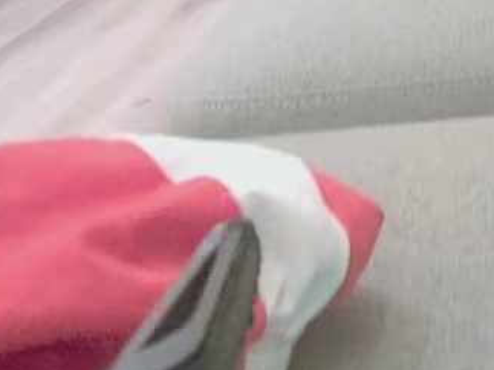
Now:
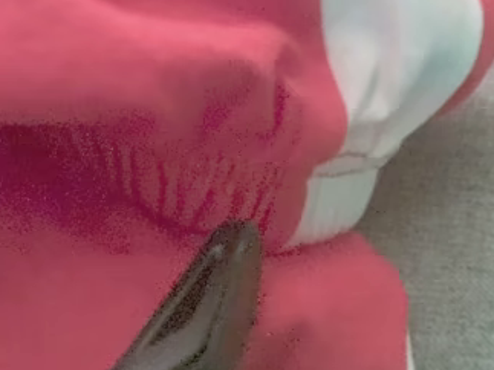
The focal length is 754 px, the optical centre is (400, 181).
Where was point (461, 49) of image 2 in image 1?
[336, 267]
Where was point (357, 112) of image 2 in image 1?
[273, 311]
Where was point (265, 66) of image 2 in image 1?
hidden
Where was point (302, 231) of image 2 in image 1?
out of view
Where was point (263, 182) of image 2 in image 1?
hidden
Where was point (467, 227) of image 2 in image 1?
out of view
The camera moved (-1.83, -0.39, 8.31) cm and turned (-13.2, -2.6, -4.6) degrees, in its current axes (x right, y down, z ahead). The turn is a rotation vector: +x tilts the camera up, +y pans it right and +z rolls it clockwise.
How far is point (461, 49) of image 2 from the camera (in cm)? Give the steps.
Match in image 1: (336, 267)
Lens distortion: small
With the camera's turn undone = (336, 267) rotated by (13.2, 2.6, 4.6) degrees = (371, 89)
Shift in x = 371 - 461 = -90 px
Pixels from centre = 371 - 400 = -29 px
Depth = (focal length * move right - pixels from centre * move ahead) / shift = (754 * (-1.83) - (-29) * 8.31) / (-90) = (-1379.82 - (-240.99)) / (-90) = -1138.83 / (-90) = 12.7 cm
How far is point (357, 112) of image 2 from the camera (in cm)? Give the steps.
Match in image 1: (273, 311)
Lens distortion: small
With the camera's turn undone = (273, 311) rotated by (13.2, 2.6, 4.6) degrees = (306, 127)
Shift in x = 306 - 357 = -51 px
Pixels from centre = 306 - 400 = -94 px
Depth = (focal length * move right - pixels from centre * move ahead) / shift = (754 * (-1.83) - (-94) * 8.31) / (-51) = (-1379.82 - (-781.14)) / (-51) = -598.68 / (-51) = 11.7 cm
